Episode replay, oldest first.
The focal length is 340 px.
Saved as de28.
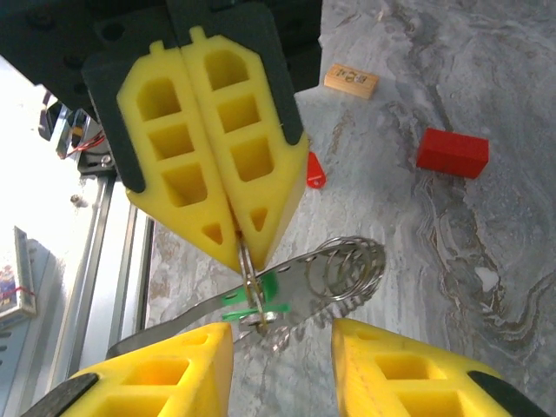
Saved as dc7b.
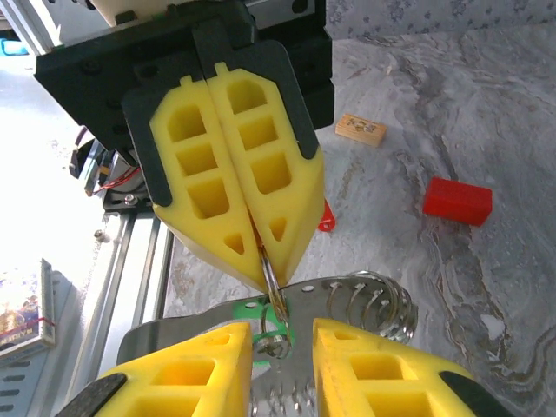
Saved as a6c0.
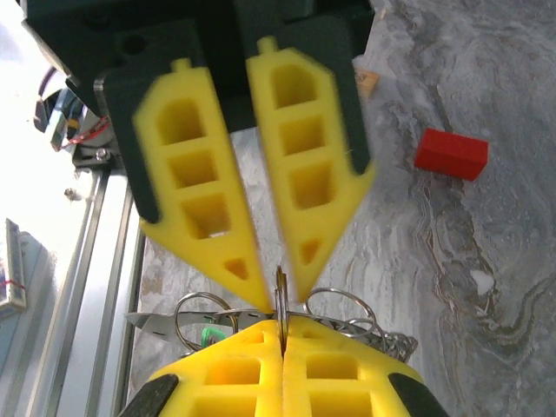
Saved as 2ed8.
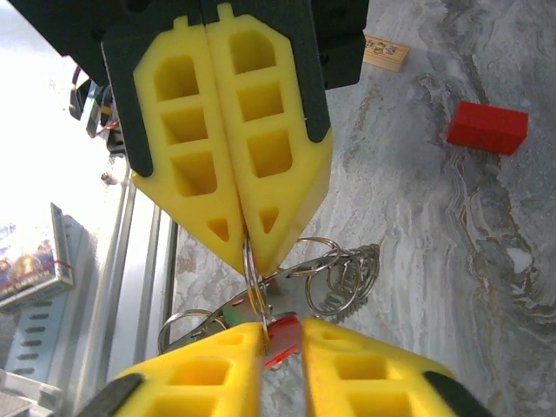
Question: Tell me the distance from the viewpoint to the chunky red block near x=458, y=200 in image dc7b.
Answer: Roughly 34.0 centimetres.

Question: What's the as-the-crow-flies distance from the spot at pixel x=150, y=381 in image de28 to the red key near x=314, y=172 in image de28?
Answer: Roughly 28.9 centimetres.

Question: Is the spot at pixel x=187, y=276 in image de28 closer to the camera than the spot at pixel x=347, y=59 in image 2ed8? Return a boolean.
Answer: False

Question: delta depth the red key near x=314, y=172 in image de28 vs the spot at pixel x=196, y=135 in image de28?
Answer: Roughly 25.5 centimetres.

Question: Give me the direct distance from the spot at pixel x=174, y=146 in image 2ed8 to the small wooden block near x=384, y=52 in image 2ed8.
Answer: Roughly 38.0 centimetres.

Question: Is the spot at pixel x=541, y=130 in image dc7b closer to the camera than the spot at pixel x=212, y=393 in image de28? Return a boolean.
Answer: False

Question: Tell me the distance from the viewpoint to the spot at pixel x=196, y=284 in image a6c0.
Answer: Roughly 29.0 centimetres.

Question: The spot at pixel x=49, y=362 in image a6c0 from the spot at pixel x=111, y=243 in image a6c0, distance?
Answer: Roughly 10.5 centimetres.

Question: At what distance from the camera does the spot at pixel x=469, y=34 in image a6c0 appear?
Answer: Roughly 46.9 centimetres.

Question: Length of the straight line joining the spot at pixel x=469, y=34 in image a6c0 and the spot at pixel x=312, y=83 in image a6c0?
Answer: Roughly 51.0 centimetres.

